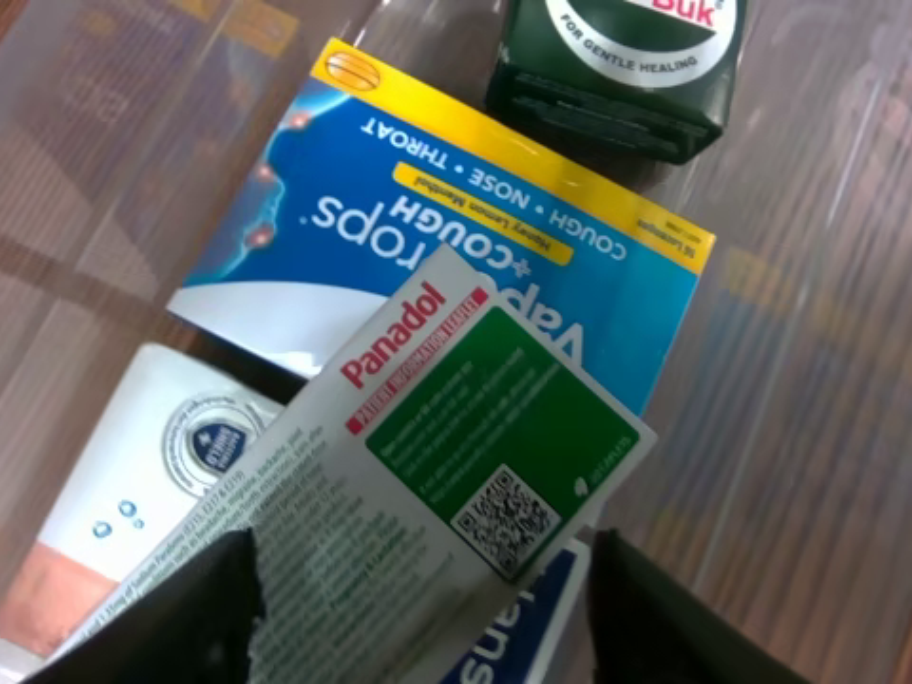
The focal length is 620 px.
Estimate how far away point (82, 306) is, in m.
0.169
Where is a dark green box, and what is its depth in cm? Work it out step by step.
Position in the image: (618, 67)
Endpoints: (500, 48), (732, 85)
Apparent size = sqrt((732 - 500)**2 + (85 - 48)**2) = 235 px
Actual size ~ 6.4 cm
Distance from the camera = focal length * actual size / apparent size = 620 * 6.4 / 235 = 16.9 cm
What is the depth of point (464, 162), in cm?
15.2
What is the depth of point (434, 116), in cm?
15.3
